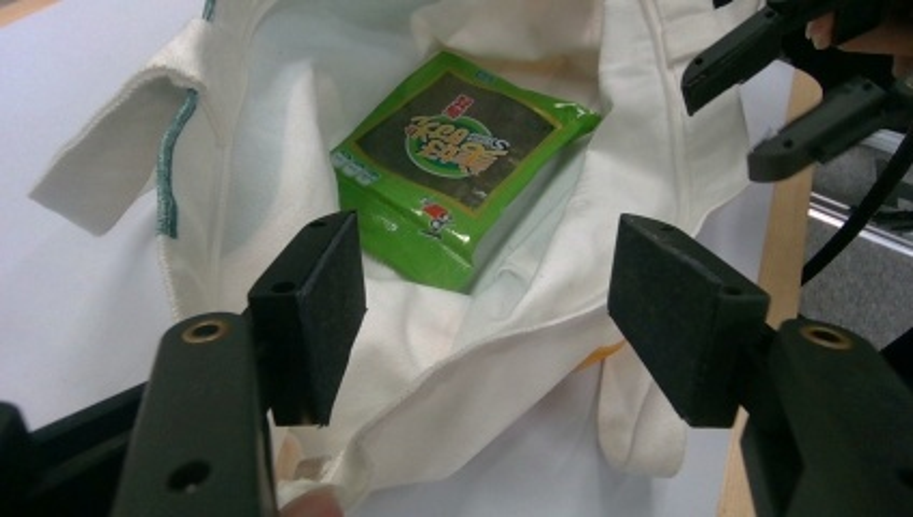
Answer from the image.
- the green snack packet width (real): 105 mm
